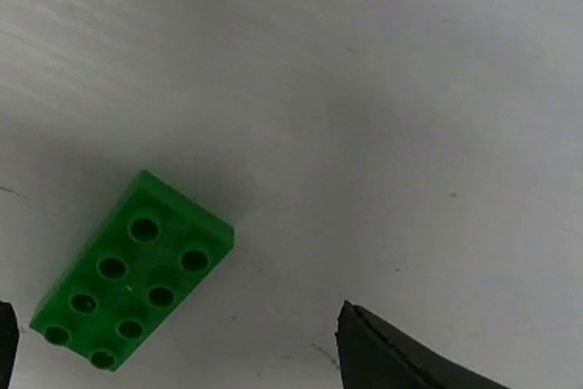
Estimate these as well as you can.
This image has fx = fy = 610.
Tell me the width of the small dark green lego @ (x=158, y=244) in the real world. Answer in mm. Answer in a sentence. A gripper closing on the small dark green lego @ (x=158, y=244) needs an opening of about 30 millimeters.
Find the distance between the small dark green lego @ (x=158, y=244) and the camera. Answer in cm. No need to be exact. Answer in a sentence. In this image, the depth of the small dark green lego @ (x=158, y=244) is roughly 16 centimeters.
